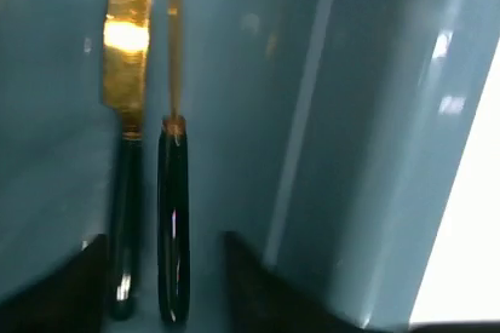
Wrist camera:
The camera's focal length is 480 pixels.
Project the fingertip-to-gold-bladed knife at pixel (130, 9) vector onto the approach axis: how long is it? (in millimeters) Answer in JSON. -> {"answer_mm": 84}
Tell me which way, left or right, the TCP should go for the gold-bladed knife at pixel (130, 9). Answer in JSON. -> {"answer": "left"}
